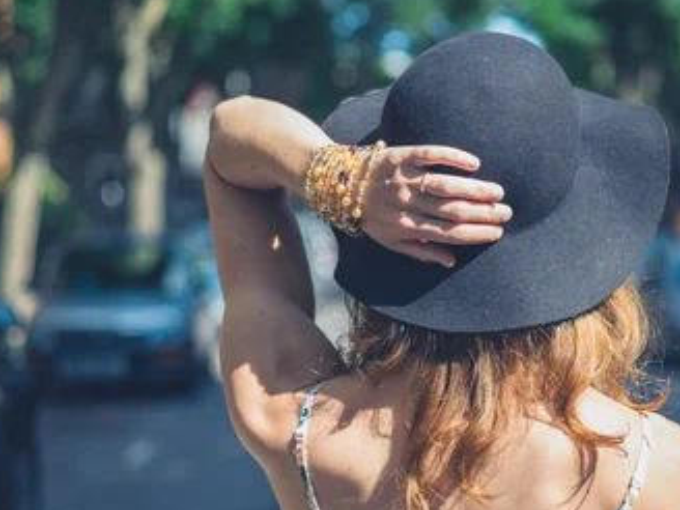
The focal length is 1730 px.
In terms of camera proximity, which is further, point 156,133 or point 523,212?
point 156,133

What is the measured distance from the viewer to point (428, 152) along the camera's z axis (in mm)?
1827

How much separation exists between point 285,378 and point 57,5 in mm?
17501

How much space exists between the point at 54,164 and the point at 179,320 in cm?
3227

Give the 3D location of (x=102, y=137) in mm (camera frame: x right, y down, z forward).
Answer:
(-4959, -2452, 36483)

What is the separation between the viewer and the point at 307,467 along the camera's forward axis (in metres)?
2.01

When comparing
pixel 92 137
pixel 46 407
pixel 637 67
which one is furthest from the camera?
pixel 637 67

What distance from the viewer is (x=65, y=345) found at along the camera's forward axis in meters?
17.2

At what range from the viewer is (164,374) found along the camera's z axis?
1723 cm

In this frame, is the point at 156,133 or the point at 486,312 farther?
the point at 156,133

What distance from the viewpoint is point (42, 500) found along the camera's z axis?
428 inches

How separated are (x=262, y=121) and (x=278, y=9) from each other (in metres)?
25.7

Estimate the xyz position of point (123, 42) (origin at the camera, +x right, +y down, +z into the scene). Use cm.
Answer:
(-322, -317, 2596)

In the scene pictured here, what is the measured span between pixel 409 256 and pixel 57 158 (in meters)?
44.9

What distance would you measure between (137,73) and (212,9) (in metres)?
1.53

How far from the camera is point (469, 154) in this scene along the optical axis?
1.84 meters

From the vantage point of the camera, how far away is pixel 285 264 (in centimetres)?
216

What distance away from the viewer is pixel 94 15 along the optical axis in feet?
64.5

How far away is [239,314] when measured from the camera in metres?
2.12

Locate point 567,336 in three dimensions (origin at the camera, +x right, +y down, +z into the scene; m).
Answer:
(0.25, 0.09, 1.93)

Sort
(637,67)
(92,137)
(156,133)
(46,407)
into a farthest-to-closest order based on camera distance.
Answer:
(637,67) → (92,137) → (156,133) → (46,407)

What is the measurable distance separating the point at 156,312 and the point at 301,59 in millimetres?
11619

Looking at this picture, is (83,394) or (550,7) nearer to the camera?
(83,394)
